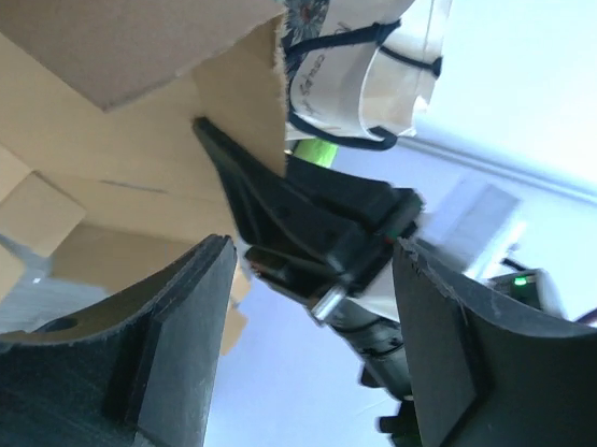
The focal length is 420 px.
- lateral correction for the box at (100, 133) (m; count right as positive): -0.145
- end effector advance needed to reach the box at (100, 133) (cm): 13.4
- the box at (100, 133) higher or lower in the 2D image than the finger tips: higher
